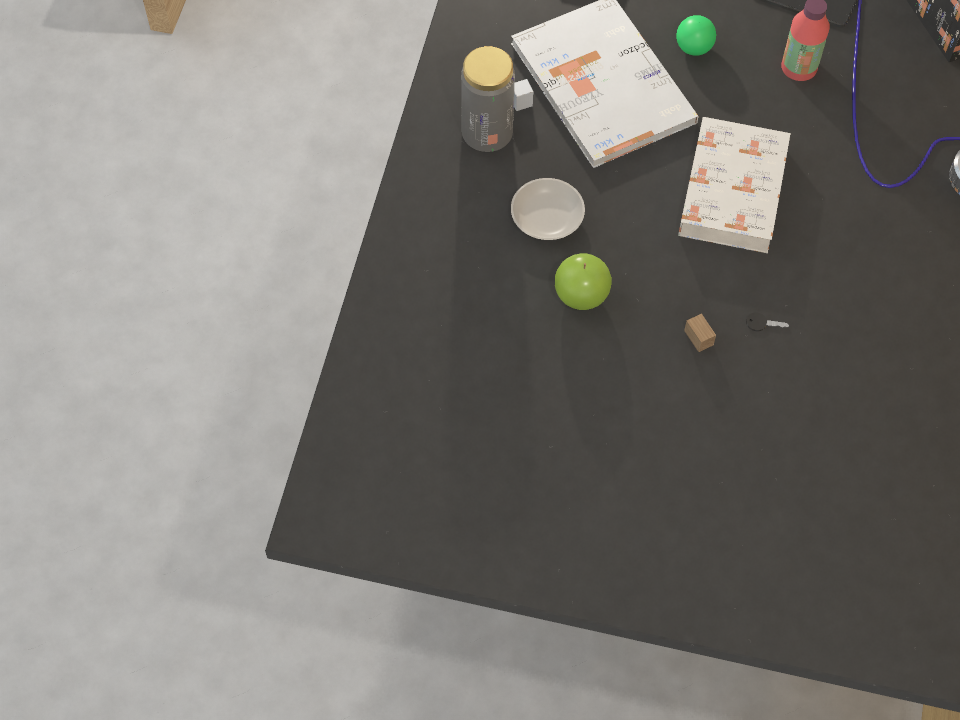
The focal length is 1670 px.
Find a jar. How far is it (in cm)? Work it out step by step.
Position in the image: (487, 99)
Opposite edges: (461, 99), (513, 99)
Apparent size = 513 − 461 = 52 px
True size ≈ 7.0 cm
Distance = focal length × true size / apparent size = 1670 × 7.0 / 52 = 224.8 cm
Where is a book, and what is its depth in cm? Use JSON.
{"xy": [603, 81], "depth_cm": 237.0}
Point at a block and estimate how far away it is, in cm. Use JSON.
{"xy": [523, 95], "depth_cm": 234.0}
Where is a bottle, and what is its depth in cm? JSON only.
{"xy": [806, 41], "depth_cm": 231.9}
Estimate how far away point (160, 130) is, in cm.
323.6
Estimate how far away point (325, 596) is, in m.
2.79
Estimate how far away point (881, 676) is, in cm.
197.8
